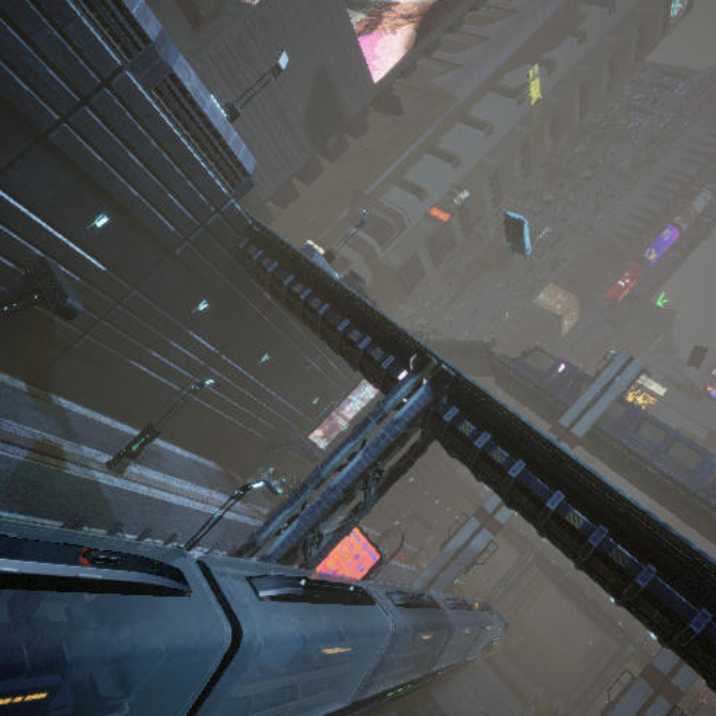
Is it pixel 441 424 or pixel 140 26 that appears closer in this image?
pixel 441 424

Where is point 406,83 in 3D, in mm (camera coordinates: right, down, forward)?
(7388, -39597, 68999)

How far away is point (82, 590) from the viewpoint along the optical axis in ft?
19.7

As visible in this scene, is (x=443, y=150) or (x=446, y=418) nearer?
(x=446, y=418)

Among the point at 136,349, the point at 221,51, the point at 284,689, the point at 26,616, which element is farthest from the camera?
the point at 221,51

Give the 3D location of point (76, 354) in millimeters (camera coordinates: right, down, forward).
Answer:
(-12437, -96, 21943)

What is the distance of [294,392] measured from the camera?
106 feet

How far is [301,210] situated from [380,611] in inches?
2402

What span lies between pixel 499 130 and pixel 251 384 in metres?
49.9

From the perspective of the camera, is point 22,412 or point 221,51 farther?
point 221,51

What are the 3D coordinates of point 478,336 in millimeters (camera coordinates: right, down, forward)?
(19834, -3324, 74816)

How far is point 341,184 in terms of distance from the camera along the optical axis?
6396 cm

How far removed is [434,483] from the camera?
189 ft

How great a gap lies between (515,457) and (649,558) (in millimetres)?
4228

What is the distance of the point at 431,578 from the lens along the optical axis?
112ft

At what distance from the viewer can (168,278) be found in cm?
2262

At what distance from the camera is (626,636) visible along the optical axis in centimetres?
4779

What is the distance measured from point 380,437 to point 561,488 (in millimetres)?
5772

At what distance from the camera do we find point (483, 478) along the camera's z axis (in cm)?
1410

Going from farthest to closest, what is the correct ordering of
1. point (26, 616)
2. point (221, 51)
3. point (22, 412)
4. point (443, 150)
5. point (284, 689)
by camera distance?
point (443, 150) → point (221, 51) → point (22, 412) → point (284, 689) → point (26, 616)

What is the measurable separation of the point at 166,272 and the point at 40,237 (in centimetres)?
491

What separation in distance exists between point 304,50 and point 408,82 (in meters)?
43.5

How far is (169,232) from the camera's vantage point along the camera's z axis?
21.3 m
